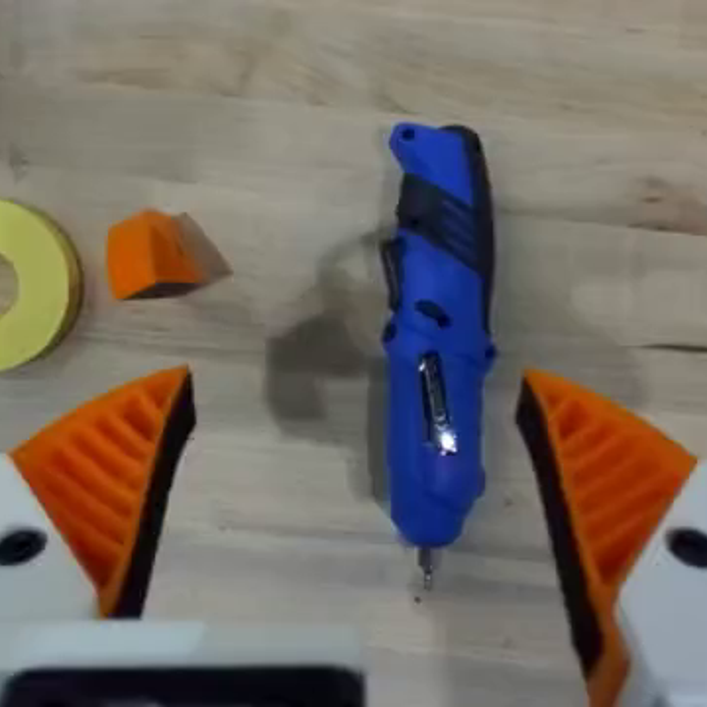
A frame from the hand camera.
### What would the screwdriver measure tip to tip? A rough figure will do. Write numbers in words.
twenty centimetres

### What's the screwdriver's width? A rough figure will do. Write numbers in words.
five centimetres

